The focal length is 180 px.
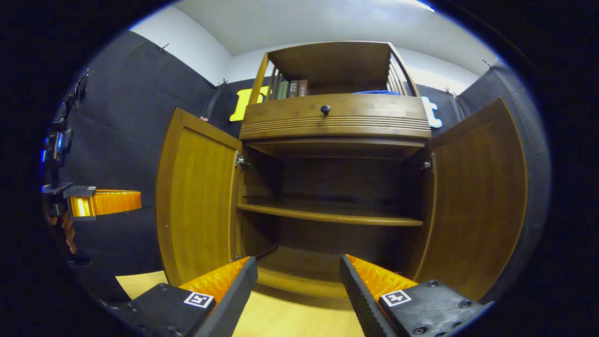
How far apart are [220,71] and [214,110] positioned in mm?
953

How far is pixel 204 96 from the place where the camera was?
103.1 cm

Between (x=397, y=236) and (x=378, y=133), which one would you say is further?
(x=397, y=236)

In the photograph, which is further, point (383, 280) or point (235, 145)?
point (235, 145)

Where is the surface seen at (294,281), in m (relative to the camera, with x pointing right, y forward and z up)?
(-0.017, 0.465, -0.437)

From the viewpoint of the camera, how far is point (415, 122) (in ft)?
1.168

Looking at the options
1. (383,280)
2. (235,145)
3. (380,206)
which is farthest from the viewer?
(380,206)

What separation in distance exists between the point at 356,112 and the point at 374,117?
2.04 inches

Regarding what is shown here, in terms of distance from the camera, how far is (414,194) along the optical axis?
1.421 ft

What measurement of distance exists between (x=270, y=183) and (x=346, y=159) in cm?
37.3

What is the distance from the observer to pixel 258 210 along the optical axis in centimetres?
47.3

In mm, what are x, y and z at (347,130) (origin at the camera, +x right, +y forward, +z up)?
(120, 413, 110)

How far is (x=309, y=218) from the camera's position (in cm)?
41.9

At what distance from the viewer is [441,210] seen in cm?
25.9

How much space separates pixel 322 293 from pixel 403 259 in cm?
28.6

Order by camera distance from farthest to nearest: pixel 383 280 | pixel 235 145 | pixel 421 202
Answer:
pixel 235 145 > pixel 421 202 > pixel 383 280

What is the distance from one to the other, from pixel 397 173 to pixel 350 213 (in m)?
0.388

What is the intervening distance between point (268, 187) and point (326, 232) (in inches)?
14.49

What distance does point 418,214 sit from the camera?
37.3 cm

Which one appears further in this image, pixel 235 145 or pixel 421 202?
pixel 235 145

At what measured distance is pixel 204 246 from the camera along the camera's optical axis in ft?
1.118

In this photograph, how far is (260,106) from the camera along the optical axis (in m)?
0.521

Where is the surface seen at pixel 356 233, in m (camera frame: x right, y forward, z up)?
(0.271, 0.717, -0.339)
